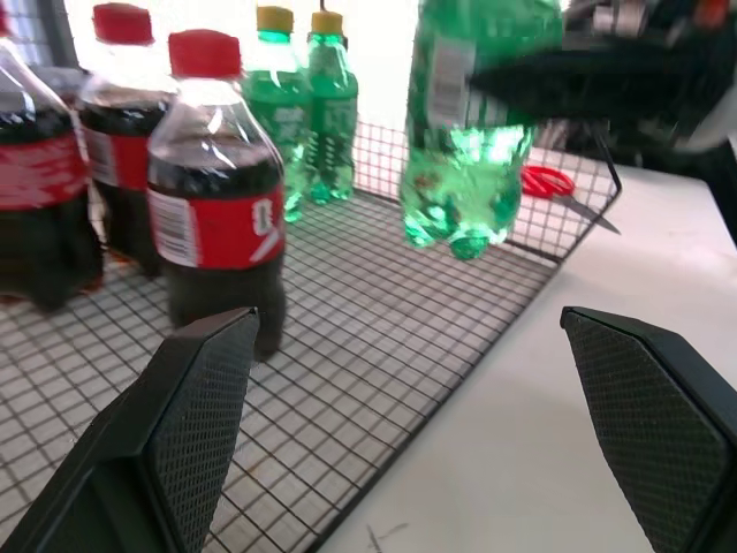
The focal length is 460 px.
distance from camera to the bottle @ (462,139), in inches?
around 7.4 inches
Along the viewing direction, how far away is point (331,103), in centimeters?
around 38.2 centimeters
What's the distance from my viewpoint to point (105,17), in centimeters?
around 23.0 centimeters
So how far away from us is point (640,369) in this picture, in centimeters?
around 7.4 centimeters
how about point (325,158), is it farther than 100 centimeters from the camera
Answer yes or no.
no
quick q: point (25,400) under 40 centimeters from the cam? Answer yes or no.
yes
